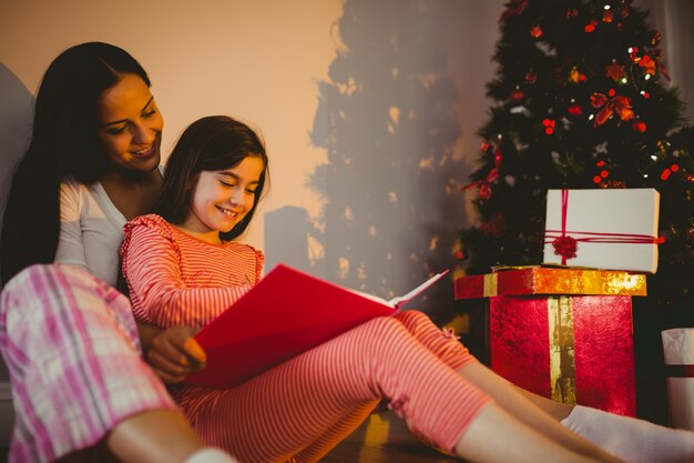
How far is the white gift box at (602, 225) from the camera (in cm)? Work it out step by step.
Edges: (544, 241), (662, 241)
True size: about 29.3 cm
Size in the image = 662 - 544 = 118 px
Focal length: about 570 px
Depth = focal length * true size / size in the image = 570 * 29.3 / 118 = 141.5 cm
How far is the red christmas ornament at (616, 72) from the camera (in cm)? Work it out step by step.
Edges: (606, 66), (624, 76)
True size: about 6.2 cm
Size in the image = sqrt((624 - 606)^2 + (76 - 66)^2) = 21 px
Depth = focal length * true size / size in the image = 570 * 6.2 / 21 = 168.3 cm
